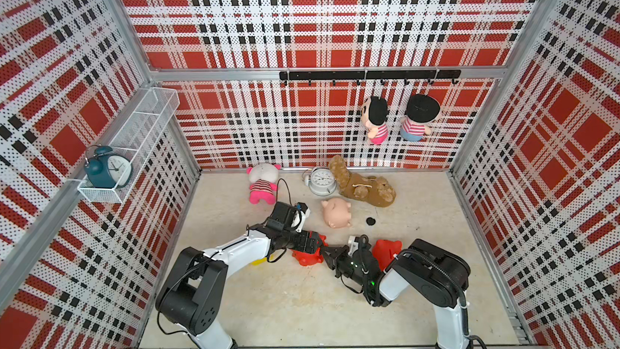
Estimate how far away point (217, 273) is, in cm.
47.1
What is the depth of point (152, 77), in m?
0.912
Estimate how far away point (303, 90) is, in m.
0.987
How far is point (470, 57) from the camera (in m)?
0.898
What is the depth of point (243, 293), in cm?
90.0
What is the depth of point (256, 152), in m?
1.231
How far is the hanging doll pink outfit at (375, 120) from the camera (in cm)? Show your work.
Edges: (375, 96), (375, 143)
Real size ≈ 16.5 cm
Apparent size = 143 - 96 = 47 px
Focal length ≈ 270 px
Depth = focal length × real size / apparent size = 270 × 16.5 / 47 = 94.8 cm
